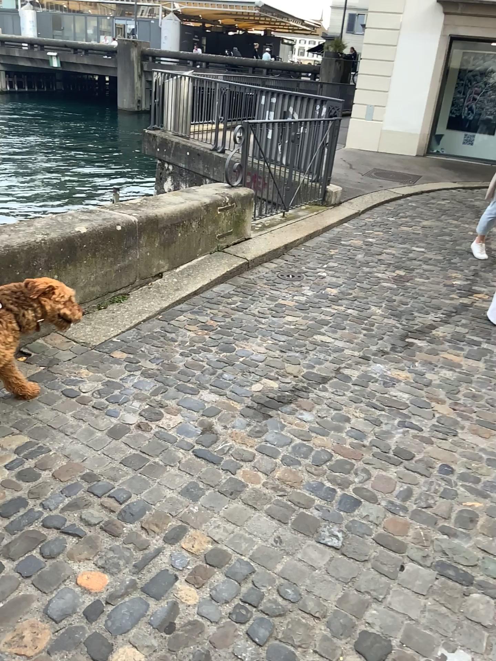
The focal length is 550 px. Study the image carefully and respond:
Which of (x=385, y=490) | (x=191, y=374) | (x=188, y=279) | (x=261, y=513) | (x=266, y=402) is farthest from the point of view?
(x=188, y=279)

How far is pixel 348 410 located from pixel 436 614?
3.78 ft

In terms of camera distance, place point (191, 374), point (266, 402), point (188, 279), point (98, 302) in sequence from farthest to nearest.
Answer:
point (188, 279) > point (98, 302) > point (191, 374) > point (266, 402)

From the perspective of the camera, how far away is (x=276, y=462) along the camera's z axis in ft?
7.80

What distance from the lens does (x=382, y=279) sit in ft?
15.4

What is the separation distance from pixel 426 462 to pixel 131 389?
4.87ft

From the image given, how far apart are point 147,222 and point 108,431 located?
193cm

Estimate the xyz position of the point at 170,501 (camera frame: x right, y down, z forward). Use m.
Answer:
(-0.30, 0.69, 2.12)

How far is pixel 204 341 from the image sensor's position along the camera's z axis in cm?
344

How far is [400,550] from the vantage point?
1958 millimetres

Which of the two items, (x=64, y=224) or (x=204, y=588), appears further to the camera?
(x=64, y=224)

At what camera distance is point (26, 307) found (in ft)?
8.16

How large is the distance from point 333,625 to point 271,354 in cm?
180

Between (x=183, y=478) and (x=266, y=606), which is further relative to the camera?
(x=183, y=478)

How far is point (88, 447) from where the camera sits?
7.90ft

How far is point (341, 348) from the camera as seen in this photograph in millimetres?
3412

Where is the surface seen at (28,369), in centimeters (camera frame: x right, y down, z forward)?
(-119, 25, 298)

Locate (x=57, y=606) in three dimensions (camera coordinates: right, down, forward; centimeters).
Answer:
(-57, 86, 166)

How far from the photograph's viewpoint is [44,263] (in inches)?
128

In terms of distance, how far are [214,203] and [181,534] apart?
3.37 m

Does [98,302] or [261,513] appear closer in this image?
[261,513]

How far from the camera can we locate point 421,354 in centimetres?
342

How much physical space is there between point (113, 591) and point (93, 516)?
343 mm
